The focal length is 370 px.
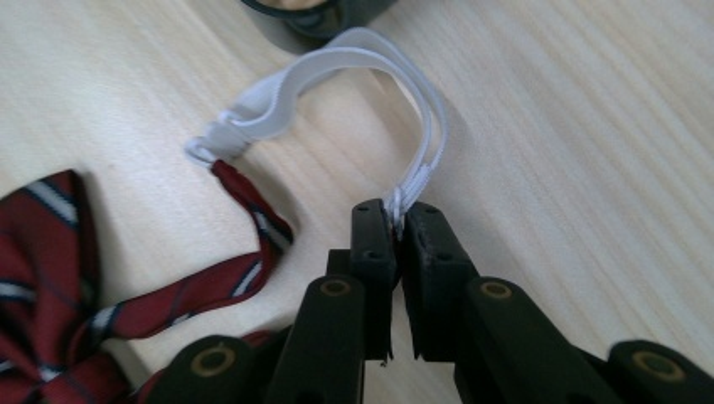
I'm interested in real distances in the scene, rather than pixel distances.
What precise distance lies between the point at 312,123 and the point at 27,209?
0.306 feet

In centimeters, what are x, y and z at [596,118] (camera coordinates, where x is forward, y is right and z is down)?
(12.0, 8.0, -2.7)

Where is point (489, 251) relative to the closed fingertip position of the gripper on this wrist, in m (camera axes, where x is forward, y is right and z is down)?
(0.010, 0.036, 0.010)

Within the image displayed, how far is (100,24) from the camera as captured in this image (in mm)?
119

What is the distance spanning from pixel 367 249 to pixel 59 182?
106mm

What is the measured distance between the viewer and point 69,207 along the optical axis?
0.114 m

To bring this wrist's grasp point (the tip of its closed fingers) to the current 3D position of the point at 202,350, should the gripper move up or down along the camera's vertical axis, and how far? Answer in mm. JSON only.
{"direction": "down", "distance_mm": 16}

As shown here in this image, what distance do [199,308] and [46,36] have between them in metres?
0.103

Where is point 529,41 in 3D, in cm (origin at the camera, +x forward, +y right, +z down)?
(11.9, 5.7, -5.3)

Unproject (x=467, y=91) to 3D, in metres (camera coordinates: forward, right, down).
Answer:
(0.120, 0.036, -0.036)

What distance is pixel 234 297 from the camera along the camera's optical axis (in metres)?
0.121

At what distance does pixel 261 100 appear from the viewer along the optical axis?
11.9 cm

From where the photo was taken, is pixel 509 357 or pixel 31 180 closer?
pixel 509 357

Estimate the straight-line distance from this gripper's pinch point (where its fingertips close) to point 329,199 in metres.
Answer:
0.022

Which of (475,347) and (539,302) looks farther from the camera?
(539,302)

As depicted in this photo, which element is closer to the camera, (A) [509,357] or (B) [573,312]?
(A) [509,357]

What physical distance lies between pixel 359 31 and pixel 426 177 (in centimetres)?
4.5

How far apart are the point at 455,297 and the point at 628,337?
93 mm

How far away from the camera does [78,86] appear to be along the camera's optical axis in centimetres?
12.0

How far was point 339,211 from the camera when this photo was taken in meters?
0.122

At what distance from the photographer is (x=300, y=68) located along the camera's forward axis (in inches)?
3.71

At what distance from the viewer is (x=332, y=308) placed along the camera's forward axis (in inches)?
2.49

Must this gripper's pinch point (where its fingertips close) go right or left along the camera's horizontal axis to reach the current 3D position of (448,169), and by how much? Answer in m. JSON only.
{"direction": "right", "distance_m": 0.022}

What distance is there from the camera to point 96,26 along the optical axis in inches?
4.69

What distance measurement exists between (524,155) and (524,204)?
16mm
